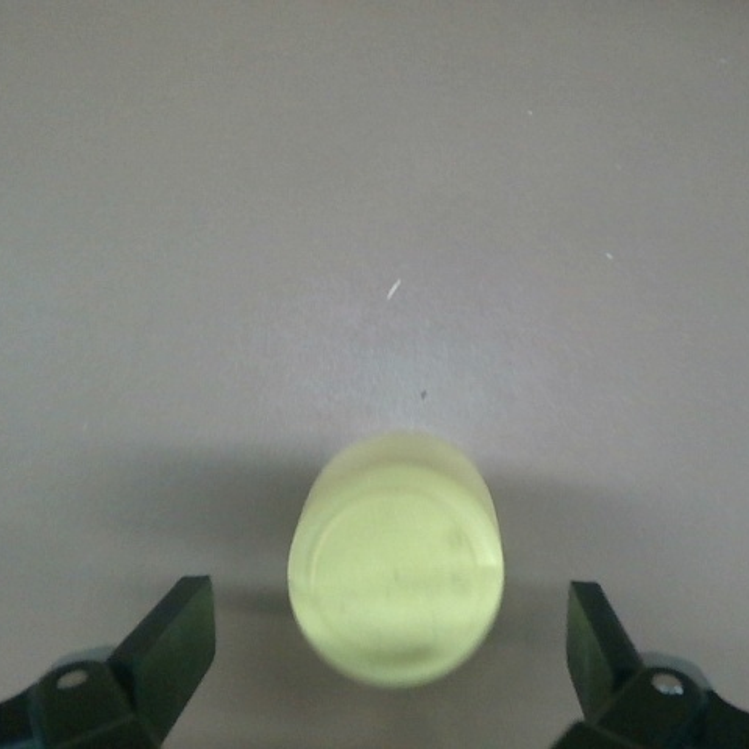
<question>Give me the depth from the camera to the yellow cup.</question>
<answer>Maybe 151 mm.</answer>
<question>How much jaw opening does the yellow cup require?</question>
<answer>roughly 56 mm</answer>
